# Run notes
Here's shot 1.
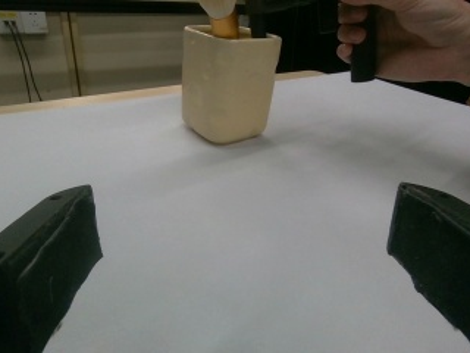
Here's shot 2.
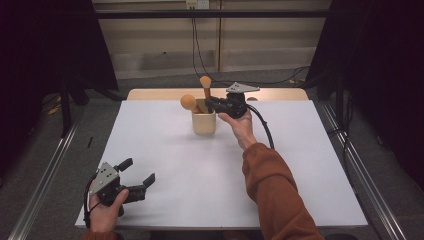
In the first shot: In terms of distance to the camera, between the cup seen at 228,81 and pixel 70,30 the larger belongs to pixel 70,30.
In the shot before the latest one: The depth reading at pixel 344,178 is 319 millimetres.
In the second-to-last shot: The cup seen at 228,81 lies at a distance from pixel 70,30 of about 1270 millimetres.
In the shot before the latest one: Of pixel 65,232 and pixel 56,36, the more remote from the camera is pixel 56,36.
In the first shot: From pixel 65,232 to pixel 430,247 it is 90 millimetres.
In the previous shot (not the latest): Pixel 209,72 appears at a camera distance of 308 millimetres.
